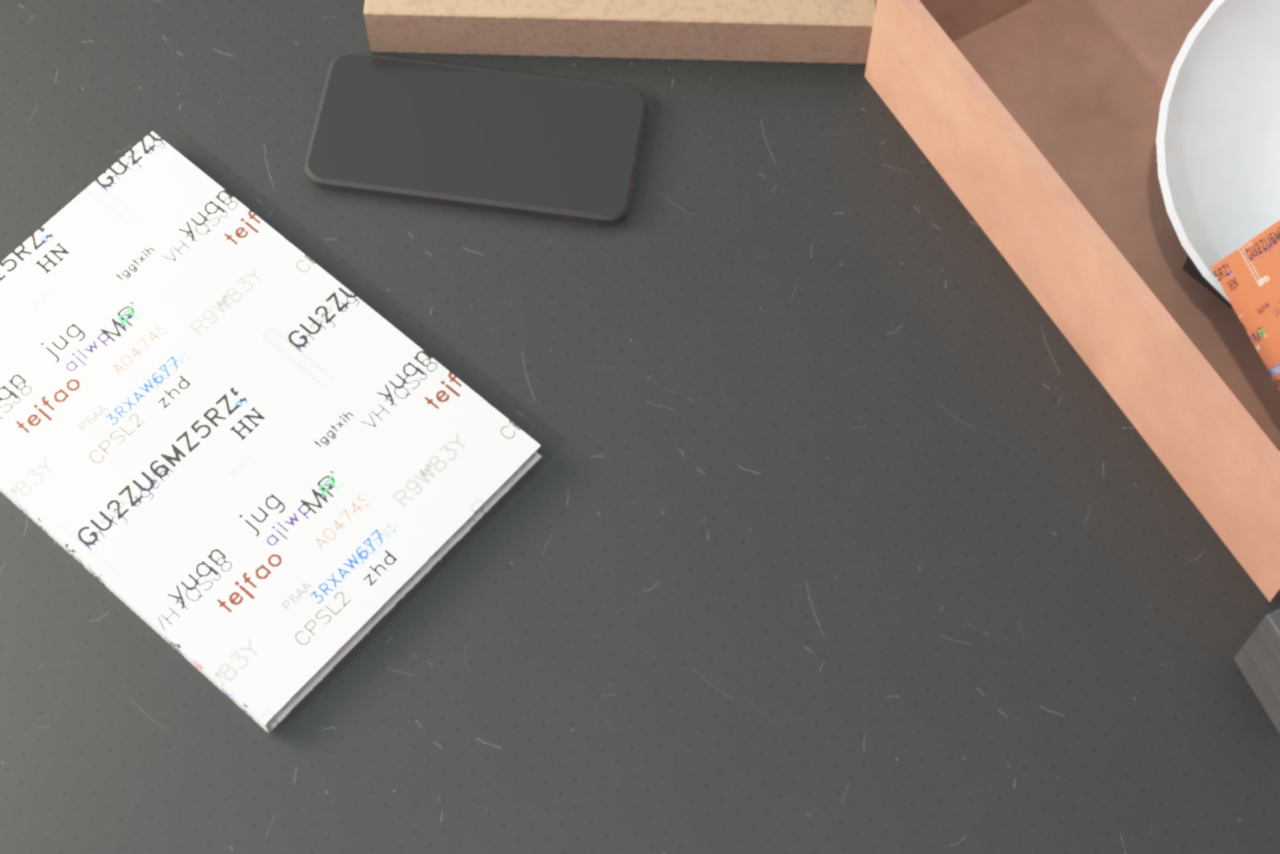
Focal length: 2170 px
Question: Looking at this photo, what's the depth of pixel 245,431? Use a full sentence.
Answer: Pixel 245,431 is at a depth of 35.7 inches.

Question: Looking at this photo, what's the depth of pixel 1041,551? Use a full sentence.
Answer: Pixel 1041,551 is at a depth of 35.3 inches.

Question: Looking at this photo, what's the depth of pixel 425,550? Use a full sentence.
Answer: Pixel 425,550 is at a depth of 34.8 inches.

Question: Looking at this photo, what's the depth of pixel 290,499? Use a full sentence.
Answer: Pixel 290,499 is at a depth of 35.2 inches.

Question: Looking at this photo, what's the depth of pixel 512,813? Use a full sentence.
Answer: Pixel 512,813 is at a depth of 33.5 inches.

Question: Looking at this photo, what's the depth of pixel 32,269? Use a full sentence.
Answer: Pixel 32,269 is at a depth of 37.0 inches.

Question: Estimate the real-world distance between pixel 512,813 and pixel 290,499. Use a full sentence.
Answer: A straight line from pixel 512,813 to pixel 290,499 would be 6.3 inches long.

